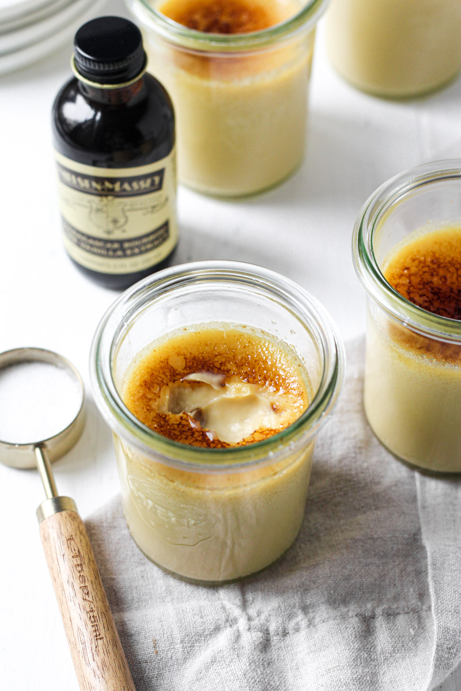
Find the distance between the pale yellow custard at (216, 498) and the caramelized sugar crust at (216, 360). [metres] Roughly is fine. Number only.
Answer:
0.05
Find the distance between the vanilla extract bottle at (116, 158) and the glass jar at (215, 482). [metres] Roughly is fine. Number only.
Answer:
0.12
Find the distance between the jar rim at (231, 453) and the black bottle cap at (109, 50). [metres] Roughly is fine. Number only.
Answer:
0.13
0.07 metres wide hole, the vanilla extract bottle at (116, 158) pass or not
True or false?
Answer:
true
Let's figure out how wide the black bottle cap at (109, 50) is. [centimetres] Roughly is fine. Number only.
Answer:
2
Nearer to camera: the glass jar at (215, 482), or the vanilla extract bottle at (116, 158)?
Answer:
glass jar
